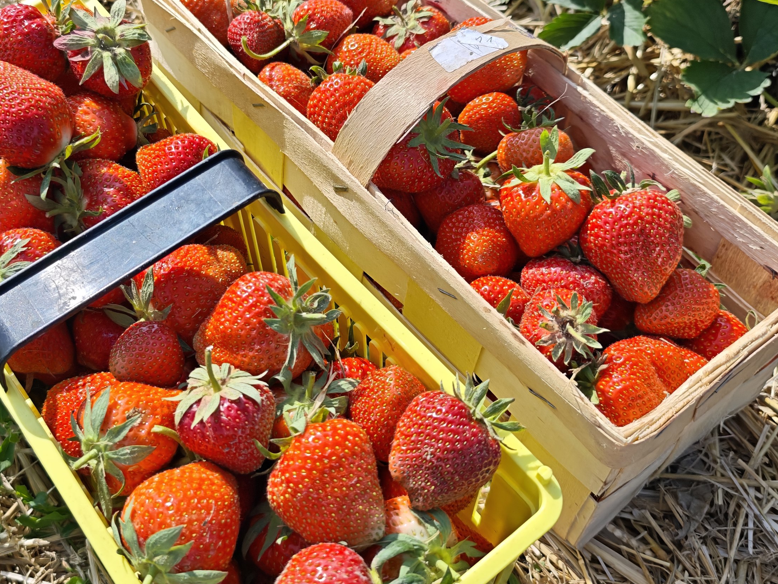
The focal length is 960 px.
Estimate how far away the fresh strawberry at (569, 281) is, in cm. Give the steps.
Edges: (523, 267), (611, 301)
Real size: about 4.8 cm
Size in the image = sqrt((611 - 523)^2 + (301 - 267)^2) = 94 px
Distance from the camera = focal length * real size / size in the image = 960 * 4.8 / 94 = 49.0 cm
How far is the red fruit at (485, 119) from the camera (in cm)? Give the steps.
Edges: (462, 143), (512, 96)
Real size: about 4.0 cm
Size in the image = sqrt((512 - 462)^2 + (143 - 96)^2) = 69 px
Distance from the camera = focal length * real size / size in the image = 960 * 4.0 / 69 = 55.7 cm
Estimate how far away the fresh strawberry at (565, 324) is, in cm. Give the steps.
Edges: (519, 328), (598, 328)
Real size: about 3.4 cm
Size in the image = 598 - 519 = 79 px
Distance from the camera = focal length * real size / size in the image = 960 * 3.4 / 79 = 41.3 cm
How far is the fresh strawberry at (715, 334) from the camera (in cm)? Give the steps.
Edges: (695, 352), (737, 318)
Real size: about 2.8 cm
Size in the image = sqrt((737 - 695)^2 + (352 - 318)^2) = 54 px
Distance from the camera = focal length * real size / size in the image = 960 * 2.8 / 54 = 49.8 cm
